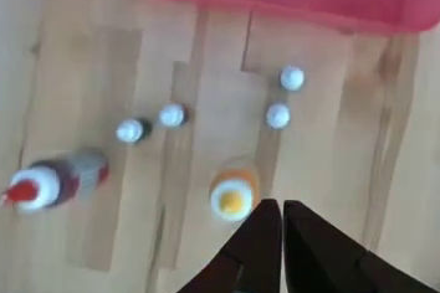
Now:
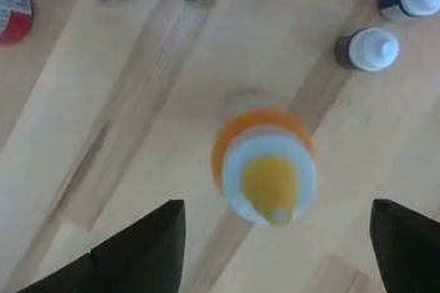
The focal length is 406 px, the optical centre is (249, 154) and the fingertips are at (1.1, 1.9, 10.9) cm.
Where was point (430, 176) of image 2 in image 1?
[355, 165]
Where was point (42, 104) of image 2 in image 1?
[127, 209]
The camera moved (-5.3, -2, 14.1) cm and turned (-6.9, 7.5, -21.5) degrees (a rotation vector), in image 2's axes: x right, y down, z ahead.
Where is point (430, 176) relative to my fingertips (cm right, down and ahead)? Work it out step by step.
Same point in image 1: (355, 165)
Lens distortion: small
Corrected for the turn = (355, 165) rotated by (6.9, -7.5, 21.5) degrees = (299, 145)
Parallax in x = 299 - 430 = -131 px
Pixels from centre = 299 - 249 = 50 px
Depth = (focal length * move right - pixels from centre * move ahead) / parallax = (406 * (-5.3) - 50 * 14.1) / (-131) = (-2151.8 - 705) / (-131) = -2856.8 / (-131) = 21.8 cm
Right of the camera = (x - centre x) * depth / focal length = (430 - 249) * 21.8 / 406 = 9.7 cm
Down from the camera = (y - centre y) * depth / focal length = (176 - 154) * 21.8 / 406 = 1.2 cm
From the fingertips = (right, down, depth) - fingertips = (9.7, 1.2, 21.8) - (1.1, 1.9, 10.9) = (8.6, -0.7, 10.9) cm
Between the fingers? no
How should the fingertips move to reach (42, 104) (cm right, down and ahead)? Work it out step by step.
Same point in image 1: (127, 209)
Lens distortion: small
Corrected for the turn = (127, 209) rotated by (6.9, -7.5, 21.5) degrees = (65, 101)
Parallax in x = 65 - 42 = 23 px
Pixels from centre = 65 - 249 = -184 px
Depth = (focal length * move right - pixels from centre * move ahead) / parallax = (406 * (-5.3) - (-184) * 14.1) / 23 = (-2151.8 - (-2594.4)) / 23 = 442.6 / 23 = 19.2 cm
Right of the camera = (x - centre x) * depth / focal length = (42 - 249) * 19.2 / 406 = -9.8 cm
Down from the camera = (y - centre y) * depth / focal length = (104 - 154) * 19.2 / 406 = -2.4 cm
From the fingertips = (right, down, depth) - fingertips = (-9.8, -2.4, 19.2) - (1.1, 1.9, 10.9) = (-10.9, -4.3, 8.3) cm
Between the fingers? no
